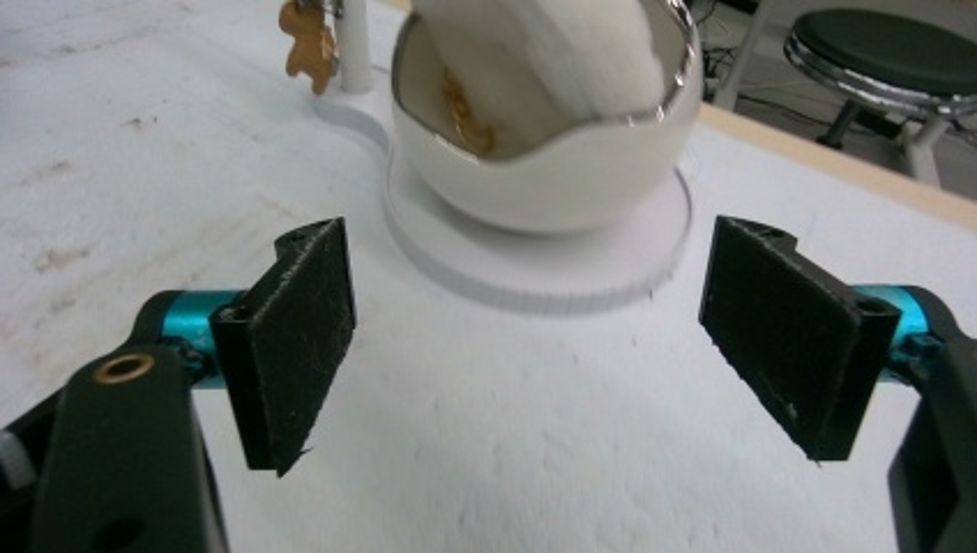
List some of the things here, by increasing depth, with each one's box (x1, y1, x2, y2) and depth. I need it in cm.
white ceramic bowl: [392, 0, 703, 233]; 18.4 cm
white round base stand: [316, 76, 691, 316]; 23.3 cm
brown bear charm: [279, 0, 336, 94]; 28.1 cm
black round stool: [783, 9, 977, 184]; 74.6 cm

